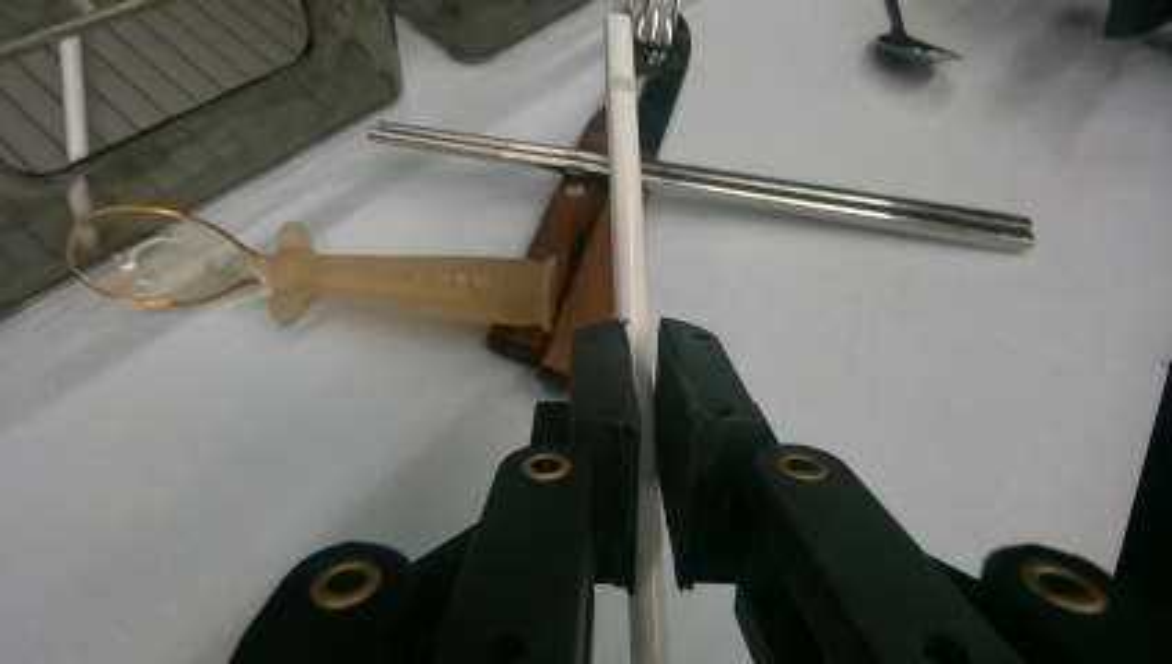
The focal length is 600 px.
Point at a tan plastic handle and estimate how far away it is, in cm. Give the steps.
Pixel: (482, 289)
Edge pixels: (263, 273), (551, 279)
Size in pixels = √((551 - 263)² + (279 - 273)²) = 288 px
Real size ≈ 7.8 cm
Distance = focal length · real size / size in pixels = 600 · 7.8 / 288 = 16.2 cm
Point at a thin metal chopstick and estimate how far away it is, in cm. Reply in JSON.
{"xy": [974, 228], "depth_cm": 22.3}
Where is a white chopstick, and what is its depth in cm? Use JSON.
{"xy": [648, 601], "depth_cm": 8.4}
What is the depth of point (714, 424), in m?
0.07
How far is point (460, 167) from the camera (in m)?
0.21
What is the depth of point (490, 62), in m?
0.24
